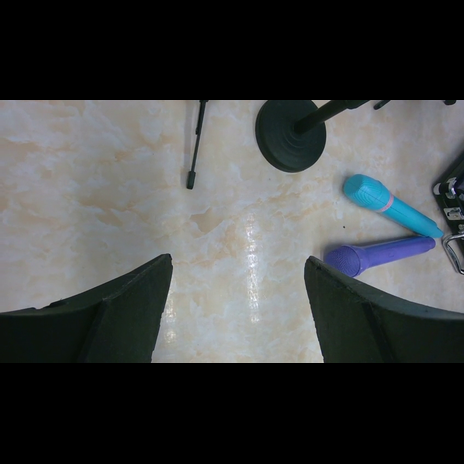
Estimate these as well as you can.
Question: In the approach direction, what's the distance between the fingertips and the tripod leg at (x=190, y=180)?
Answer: 14.9 cm.

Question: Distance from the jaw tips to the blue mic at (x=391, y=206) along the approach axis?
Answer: 18.5 cm.

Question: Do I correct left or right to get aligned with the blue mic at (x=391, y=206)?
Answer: Right.

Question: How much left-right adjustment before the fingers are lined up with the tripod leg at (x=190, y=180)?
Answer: 5.5 cm left.

